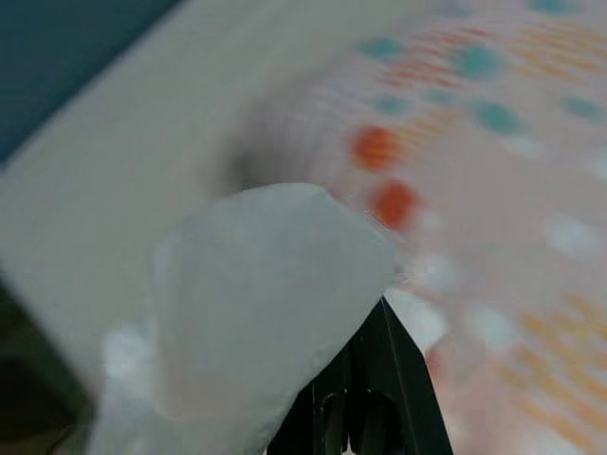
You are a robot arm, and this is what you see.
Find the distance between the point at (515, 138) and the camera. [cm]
around 21.3 cm
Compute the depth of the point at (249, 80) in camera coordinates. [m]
around 0.430 m
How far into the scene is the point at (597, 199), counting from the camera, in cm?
around 18.9 cm
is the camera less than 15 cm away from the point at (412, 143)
no
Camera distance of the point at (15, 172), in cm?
around 39.4 cm
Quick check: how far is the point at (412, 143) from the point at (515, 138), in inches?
around 2.2 in
